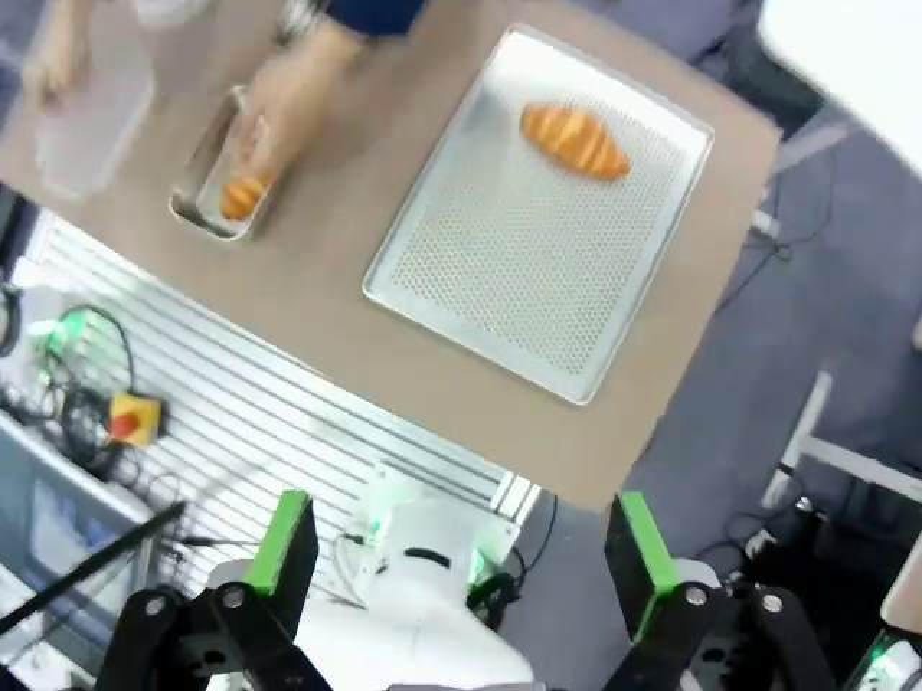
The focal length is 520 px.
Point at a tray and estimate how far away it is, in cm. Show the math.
Position in the image: (490, 275)
Endpoints: (432, 153), (656, 268)
Apparent span = sqrt((656 - 432)^2 + (268 - 153)^2) = 252 px
Real span ≈ 31.0 cm
Depth = focal length * real span / apparent span = 520 * 31.0 / 252 = 64.0 cm
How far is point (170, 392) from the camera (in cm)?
76.9
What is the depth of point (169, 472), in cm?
77.8
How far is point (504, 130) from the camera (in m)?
0.61
